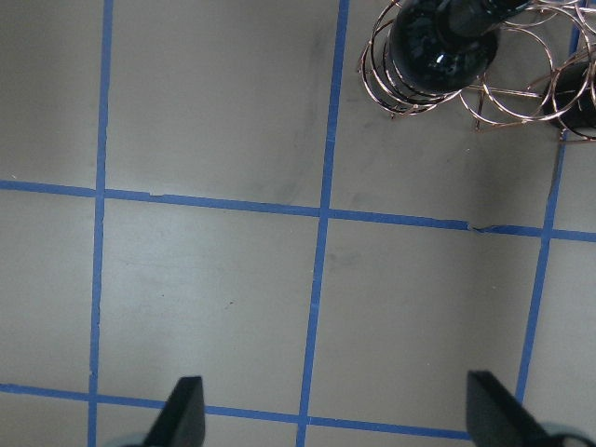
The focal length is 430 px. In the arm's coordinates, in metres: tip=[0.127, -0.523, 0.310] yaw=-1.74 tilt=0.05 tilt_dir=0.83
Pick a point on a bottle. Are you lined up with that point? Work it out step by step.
Bottle: pixel (443, 41)
Going straight down, the gripper lands at: (324, 258)
Gap right in the image ≈ 0.075 m
Gap up in the image ≈ 0.163 m
Image right, in the arm's axes = (cos(yaw), sin(yaw)) = (cos(-1.74), sin(-1.74)) = (-0.168, -0.986)
Image up, in the arm's axes = (-sin(yaw), cos(yaw)) = (0.986, -0.168)
Move = gap right × image right + gap up × image up = 0.075 × (-0.168, -0.986) + 0.163 × (0.986, -0.168) = (0.148, -0.101) m
Target = tip + move = (0.127, -0.523) + (0.148, -0.101) = (0.275, -0.624) m
Distance to move = √(0.148² + (-0.101)²) = 0.179 m
Lined up (within 0.02 m)? 0.179 ≥ 0.02, so no
